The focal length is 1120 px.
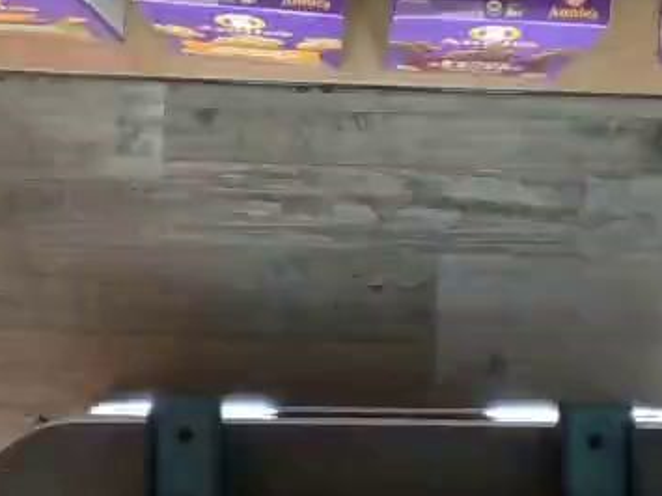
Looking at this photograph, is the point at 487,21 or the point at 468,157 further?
the point at 468,157

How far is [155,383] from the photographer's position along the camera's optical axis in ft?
3.29

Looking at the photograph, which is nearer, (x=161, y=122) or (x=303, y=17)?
(x=303, y=17)

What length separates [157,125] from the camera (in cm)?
99.9

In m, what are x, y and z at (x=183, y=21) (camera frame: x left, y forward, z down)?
(0.102, 0.779, -0.157)

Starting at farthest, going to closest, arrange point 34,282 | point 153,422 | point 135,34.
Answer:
point 34,282 > point 135,34 > point 153,422

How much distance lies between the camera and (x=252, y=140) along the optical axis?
39.30 inches

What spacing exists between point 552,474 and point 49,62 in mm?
538

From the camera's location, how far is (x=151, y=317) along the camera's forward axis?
1001mm

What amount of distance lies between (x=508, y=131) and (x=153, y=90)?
317mm

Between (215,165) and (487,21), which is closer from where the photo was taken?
(487,21)

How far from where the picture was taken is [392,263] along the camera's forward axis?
998 mm

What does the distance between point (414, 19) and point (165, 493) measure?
33.9 cm

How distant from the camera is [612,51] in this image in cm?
93.3

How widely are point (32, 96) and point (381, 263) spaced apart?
0.34m

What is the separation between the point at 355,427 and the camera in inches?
26.58

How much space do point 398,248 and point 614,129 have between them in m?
0.22

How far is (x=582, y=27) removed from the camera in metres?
0.73

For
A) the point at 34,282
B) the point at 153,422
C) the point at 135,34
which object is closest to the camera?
the point at 153,422

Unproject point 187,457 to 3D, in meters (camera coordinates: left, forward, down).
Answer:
(0.082, 0.643, 0.120)

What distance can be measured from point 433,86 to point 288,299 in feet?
0.74

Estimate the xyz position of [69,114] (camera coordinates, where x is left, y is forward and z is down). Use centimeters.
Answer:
(23.3, 99.9, -11.9)

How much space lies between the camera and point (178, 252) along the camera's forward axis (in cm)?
100.0
